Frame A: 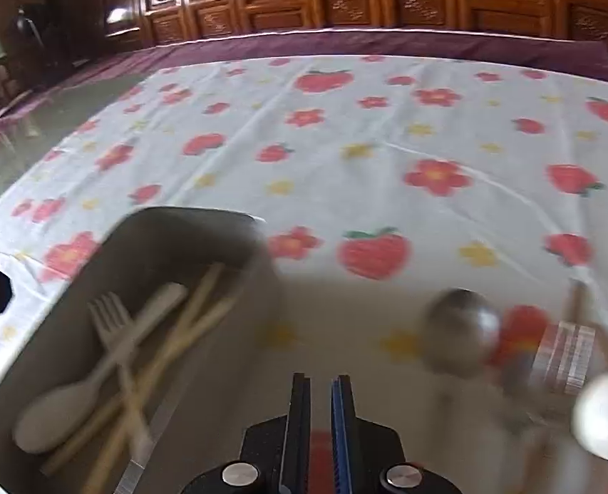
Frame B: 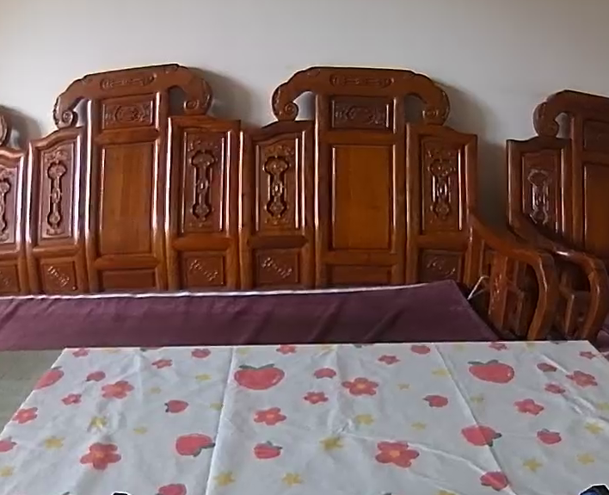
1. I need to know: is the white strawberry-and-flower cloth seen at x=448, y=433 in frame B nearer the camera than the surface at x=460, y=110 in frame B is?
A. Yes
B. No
A
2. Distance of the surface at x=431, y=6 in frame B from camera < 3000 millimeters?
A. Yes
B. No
A
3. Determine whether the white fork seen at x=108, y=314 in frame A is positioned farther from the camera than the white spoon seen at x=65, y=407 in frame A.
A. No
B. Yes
B
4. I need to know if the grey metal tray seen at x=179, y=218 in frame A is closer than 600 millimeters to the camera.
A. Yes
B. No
A
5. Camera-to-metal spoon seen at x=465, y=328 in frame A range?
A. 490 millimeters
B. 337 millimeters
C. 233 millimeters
C
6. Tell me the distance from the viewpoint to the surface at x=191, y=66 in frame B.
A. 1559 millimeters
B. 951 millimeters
A
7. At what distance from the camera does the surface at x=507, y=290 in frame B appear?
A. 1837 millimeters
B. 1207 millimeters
B
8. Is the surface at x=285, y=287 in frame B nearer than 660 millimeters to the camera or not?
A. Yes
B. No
B
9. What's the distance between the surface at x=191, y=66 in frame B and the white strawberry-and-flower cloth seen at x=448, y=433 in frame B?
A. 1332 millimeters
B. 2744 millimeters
A
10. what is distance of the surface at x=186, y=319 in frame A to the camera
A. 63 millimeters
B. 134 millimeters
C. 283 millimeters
C
